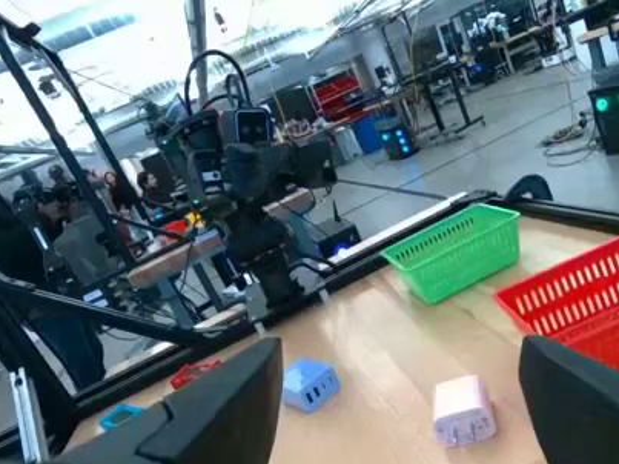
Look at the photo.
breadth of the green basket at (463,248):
6 in.
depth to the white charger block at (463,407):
14 in.
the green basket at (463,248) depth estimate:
23 in.
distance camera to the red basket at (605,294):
17 in.
